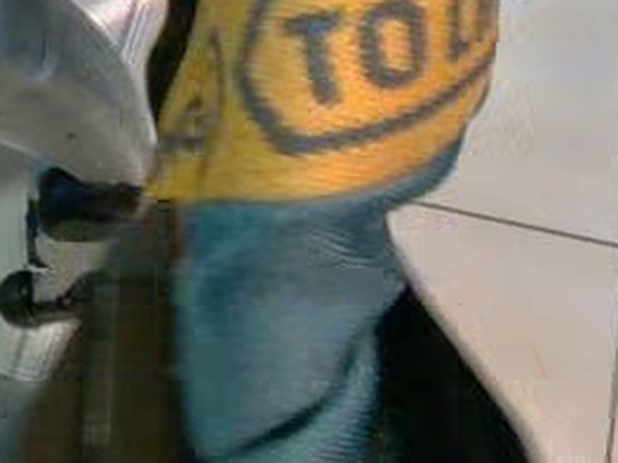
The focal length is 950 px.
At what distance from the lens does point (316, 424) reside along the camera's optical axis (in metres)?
0.077

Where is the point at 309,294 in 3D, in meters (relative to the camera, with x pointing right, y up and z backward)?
(0.000, -0.005, -0.072)

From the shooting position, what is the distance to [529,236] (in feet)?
3.216

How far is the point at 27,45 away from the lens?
470mm

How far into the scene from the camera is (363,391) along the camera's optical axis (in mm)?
78

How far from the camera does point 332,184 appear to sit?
6.8 centimetres

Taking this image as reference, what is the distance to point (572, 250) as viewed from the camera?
3.204ft

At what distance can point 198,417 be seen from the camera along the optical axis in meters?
0.075

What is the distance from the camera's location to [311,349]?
74 mm

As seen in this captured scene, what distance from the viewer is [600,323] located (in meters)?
0.959

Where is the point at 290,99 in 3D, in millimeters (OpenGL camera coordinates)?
(-1, 10, -69)
